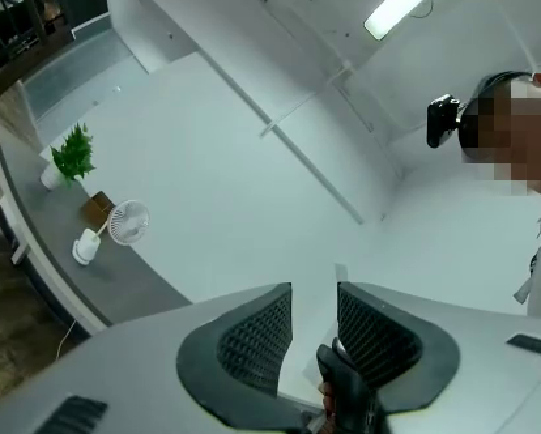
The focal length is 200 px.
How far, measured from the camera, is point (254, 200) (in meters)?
1.50

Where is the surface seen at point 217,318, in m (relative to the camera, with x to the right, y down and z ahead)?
(-0.024, 0.043, 0.084)

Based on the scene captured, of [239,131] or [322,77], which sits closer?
[239,131]

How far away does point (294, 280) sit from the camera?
153.4 cm

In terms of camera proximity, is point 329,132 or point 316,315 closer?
point 316,315

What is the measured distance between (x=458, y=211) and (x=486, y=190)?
0.29m

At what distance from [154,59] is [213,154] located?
3624 mm

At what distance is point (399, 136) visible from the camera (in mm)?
1782

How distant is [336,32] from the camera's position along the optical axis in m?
1.57

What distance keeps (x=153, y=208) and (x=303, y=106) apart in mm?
1529

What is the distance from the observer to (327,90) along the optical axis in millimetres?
1822

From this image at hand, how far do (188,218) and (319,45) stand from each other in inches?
87.26

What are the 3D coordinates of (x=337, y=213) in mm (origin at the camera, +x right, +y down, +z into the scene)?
(606, -21, 1734)

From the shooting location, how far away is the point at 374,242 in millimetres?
1767

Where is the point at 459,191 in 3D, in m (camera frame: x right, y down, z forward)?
(1.546, -0.163, 1.178)

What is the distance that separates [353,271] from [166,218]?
59.26 inches

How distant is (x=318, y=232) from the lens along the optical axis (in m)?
1.65

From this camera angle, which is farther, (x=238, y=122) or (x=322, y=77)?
(x=322, y=77)

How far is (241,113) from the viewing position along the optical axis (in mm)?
1543

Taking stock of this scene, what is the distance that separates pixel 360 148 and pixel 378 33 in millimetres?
1134

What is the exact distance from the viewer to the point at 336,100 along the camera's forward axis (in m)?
1.84
